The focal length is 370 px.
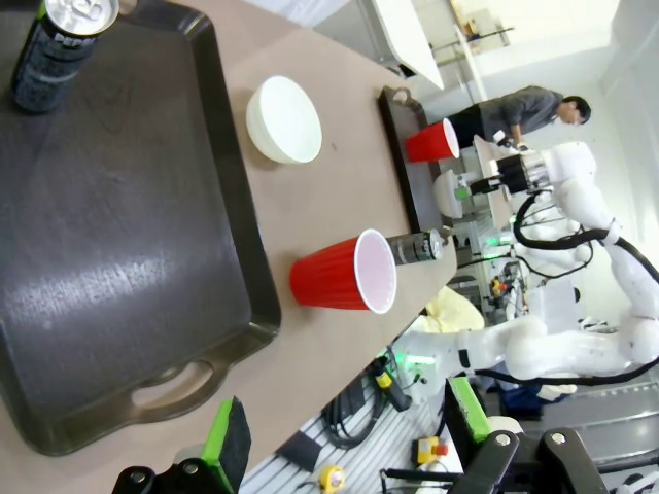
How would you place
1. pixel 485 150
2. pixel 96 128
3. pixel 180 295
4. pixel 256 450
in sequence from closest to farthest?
pixel 96 128 < pixel 180 295 < pixel 256 450 < pixel 485 150

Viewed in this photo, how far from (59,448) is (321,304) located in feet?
1.06

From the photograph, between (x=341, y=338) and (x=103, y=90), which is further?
(x=341, y=338)

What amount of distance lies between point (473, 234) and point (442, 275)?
1.81 metres

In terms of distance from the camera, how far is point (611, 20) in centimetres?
282.5

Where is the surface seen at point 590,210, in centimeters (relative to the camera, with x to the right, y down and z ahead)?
(55.5, -9.0, 65.5)

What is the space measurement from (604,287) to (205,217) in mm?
4524

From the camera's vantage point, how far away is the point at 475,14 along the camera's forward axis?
372.5 cm

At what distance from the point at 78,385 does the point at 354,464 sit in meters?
0.68

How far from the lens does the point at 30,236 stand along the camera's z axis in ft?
0.69

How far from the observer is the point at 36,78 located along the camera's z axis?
6.86 inches

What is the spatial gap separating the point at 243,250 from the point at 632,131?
16.249ft

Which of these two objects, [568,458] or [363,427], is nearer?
[568,458]

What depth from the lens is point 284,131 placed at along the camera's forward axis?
0.41 m

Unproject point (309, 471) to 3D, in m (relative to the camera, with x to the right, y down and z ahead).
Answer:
(-0.037, 0.402, 0.605)

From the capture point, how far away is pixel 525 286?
262.3cm

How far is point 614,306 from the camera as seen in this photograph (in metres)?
3.38

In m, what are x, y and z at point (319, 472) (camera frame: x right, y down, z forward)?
(-0.019, 0.429, 0.641)

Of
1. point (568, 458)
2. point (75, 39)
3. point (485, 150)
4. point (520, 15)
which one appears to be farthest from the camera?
point (520, 15)

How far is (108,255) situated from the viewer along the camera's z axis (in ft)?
0.87

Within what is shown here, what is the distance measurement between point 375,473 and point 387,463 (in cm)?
6.7

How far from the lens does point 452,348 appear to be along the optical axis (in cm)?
94.3

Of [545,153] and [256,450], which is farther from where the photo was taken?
[545,153]
